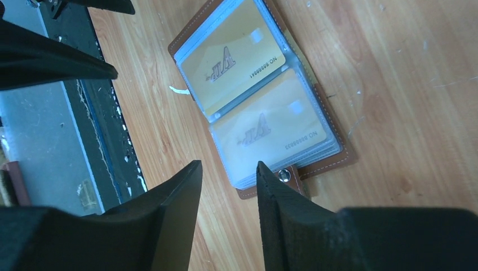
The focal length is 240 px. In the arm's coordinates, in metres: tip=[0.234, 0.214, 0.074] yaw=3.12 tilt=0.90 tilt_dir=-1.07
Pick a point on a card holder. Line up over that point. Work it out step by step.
Card holder: pixel (264, 105)
Spot straight below the gripper: (259, 154)
Offset right in the picture ≈ 0.003 m
Offset up in the picture ≈ 0.037 m
Picture right, in the arm's axes = (cos(yaw), sin(yaw)) = (cos(3.12), sin(3.12)) = (-1.000, 0.022)
Picture up, in the arm's axes = (-sin(yaw), cos(yaw)) = (-0.022, -1.000)
Move = offset right × picture right + offset up × picture up = 0.003 × (-1.000, 0.022) + 0.037 × (-0.022, -1.000) = (-0.004, -0.037) m
Target = tip + move = (0.234, 0.214) + (-0.004, -0.037) = (0.230, 0.177) m
Distance to move = √((-0.004)² + (-0.037)²) = 0.037 m
Already lined up (within 0.02 m)? 0.037 ≥ 0.02, so no
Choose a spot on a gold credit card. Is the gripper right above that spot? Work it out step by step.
Gold credit card: pixel (238, 56)
Spot straight below the gripper: (259, 154)
Offset right in the picture ≈ -0.019 m
Offset up in the picture ≈ 0.074 m
Picture right, in the arm's axes = (cos(yaw), sin(yaw)) = (cos(3.12), sin(3.12)) = (-1.000, 0.022)
Picture up, in the arm's axes = (-sin(yaw), cos(yaw)) = (-0.022, -1.000)
Move = offset right × picture right + offset up × picture up = -0.019 × (-1.000, 0.022) + 0.074 × (-0.022, -1.000) = (0.017, -0.074) m
Target = tip + move = (0.234, 0.214) + (0.017, -0.074) = (0.251, 0.140) m
Distance to move = √(0.017² + (-0.074)²) = 0.076 m
Lined up (within 0.02 m)? 0.076 ≥ 0.02, so no
